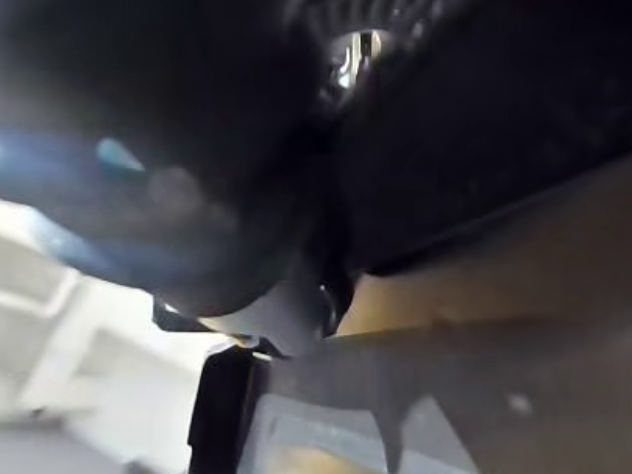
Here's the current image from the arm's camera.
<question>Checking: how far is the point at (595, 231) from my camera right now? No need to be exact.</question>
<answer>approximately 7 centimeters</answer>
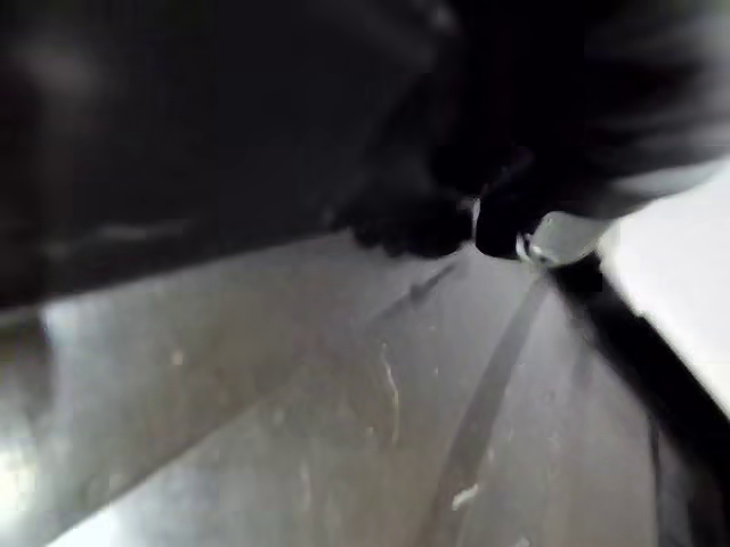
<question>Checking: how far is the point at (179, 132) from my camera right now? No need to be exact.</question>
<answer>approximately 7 centimeters</answer>
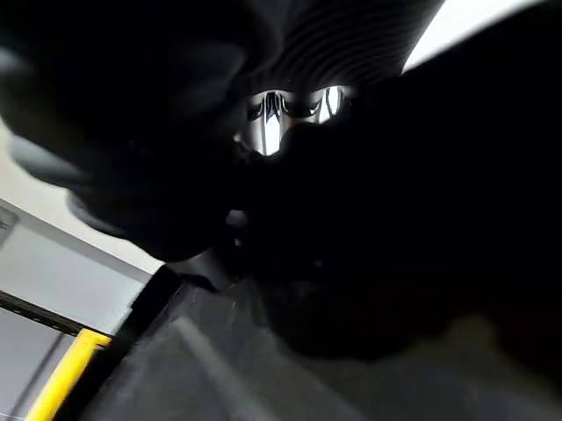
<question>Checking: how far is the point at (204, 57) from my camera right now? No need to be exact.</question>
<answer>approximately 5 centimeters</answer>
